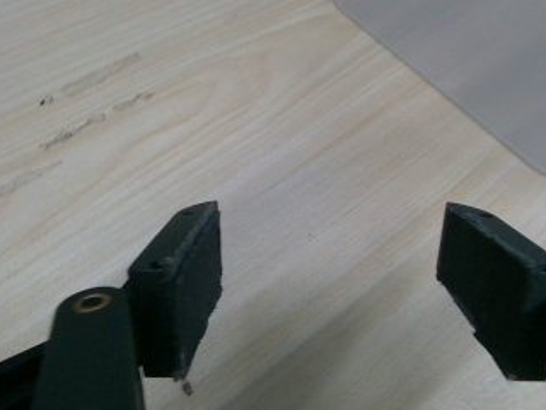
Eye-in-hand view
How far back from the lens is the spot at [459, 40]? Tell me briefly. In this image, the depth of the spot at [459, 40] is roughly 187 millimeters.
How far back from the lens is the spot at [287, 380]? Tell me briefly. In this image, the depth of the spot at [287, 380] is roughly 121 millimeters.
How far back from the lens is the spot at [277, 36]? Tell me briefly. In this image, the depth of the spot at [277, 36] is roughly 191 millimeters.
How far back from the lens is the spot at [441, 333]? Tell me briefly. In this image, the depth of the spot at [441, 333] is roughly 125 millimeters.
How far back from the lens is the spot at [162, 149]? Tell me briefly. In this image, the depth of the spot at [162, 149] is roughly 162 millimeters.
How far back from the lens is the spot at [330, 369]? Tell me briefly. In this image, the depth of the spot at [330, 369] is roughly 121 millimeters.
